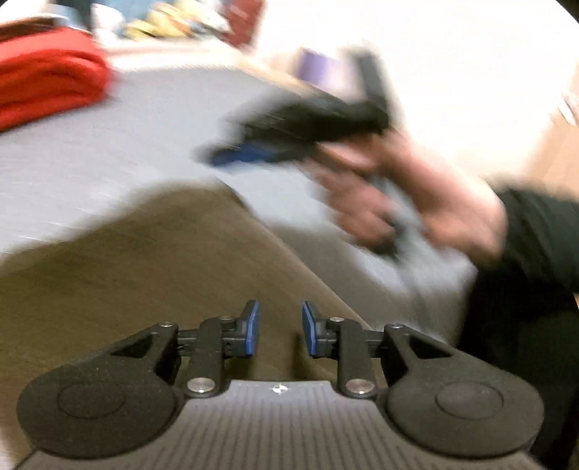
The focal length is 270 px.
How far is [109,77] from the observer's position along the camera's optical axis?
0.566 meters

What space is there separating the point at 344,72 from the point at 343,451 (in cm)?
166.8

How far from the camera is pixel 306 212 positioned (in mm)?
453

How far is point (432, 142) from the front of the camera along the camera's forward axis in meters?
1.159

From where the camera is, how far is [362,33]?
1.126 m

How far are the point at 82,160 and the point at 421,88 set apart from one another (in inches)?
55.76

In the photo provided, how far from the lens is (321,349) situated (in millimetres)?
100

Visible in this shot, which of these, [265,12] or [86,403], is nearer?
[86,403]

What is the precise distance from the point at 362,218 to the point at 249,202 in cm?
24.7

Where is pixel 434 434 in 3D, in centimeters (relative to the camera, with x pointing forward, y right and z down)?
(4.1, 3.3, 4.2)

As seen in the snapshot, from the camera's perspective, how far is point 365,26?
1.094 metres

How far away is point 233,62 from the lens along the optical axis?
135.4 centimetres

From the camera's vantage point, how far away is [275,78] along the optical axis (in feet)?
3.993

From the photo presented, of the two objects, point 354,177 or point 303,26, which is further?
point 303,26

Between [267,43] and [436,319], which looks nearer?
[436,319]

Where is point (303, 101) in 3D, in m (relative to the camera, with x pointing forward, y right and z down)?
(0.200, 0.016, -0.116)

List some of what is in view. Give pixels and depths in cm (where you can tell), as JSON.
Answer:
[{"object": "grey mattress", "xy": [108, 152], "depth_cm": 44.1}, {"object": "olive-brown corduroy pants", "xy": [152, 268]}]

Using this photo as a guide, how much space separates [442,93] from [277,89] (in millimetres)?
818
